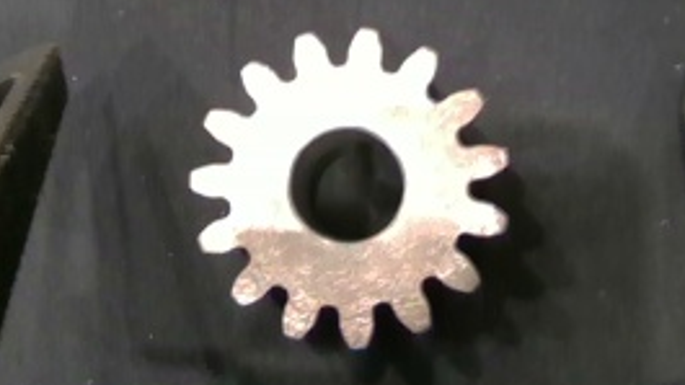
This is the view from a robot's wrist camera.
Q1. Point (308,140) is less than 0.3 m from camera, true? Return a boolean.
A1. true

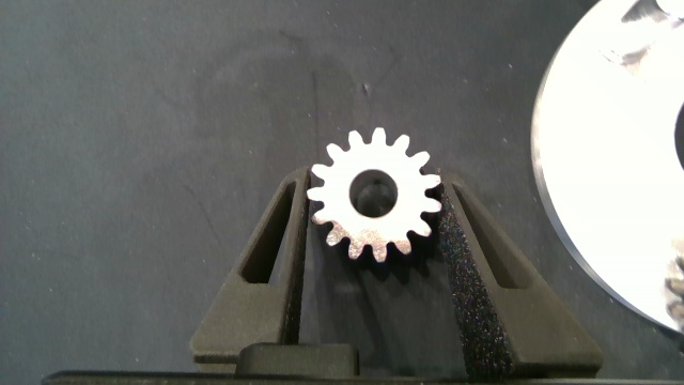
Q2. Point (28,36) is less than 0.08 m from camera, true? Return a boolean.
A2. false

